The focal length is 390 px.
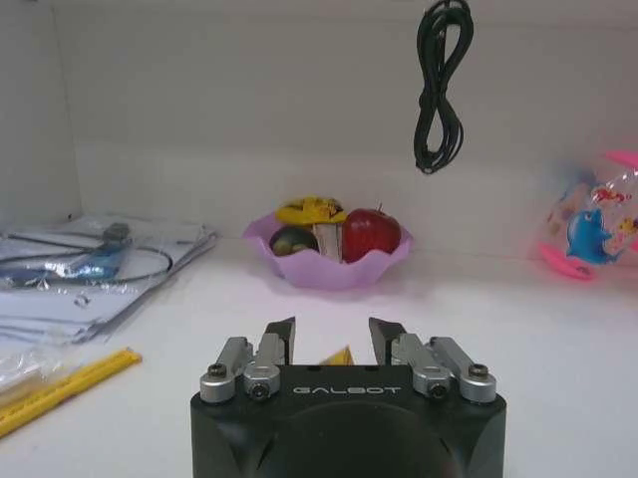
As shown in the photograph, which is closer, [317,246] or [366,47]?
[317,246]

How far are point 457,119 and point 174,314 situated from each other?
33.0 centimetres

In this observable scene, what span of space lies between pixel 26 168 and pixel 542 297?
704mm

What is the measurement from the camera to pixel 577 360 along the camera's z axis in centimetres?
36.3

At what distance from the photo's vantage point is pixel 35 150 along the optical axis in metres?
0.545

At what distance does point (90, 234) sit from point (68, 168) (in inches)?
6.72

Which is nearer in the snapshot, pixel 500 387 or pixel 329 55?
pixel 500 387

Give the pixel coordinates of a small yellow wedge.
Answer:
[339,358]

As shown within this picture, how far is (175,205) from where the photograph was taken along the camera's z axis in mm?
637

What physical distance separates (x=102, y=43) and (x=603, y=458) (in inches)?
28.80

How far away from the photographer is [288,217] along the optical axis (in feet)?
1.679

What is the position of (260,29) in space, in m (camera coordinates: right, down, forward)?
(-0.076, -0.295, 0.542)

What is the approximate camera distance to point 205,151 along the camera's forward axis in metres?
0.604

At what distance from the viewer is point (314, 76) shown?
0.556 metres

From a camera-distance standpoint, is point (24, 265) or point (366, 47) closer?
point (24, 265)

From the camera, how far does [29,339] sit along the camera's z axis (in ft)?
1.093

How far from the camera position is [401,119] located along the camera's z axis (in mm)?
567

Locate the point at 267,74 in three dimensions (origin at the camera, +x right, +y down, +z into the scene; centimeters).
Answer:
(-6.8, -23.9, 56.0)
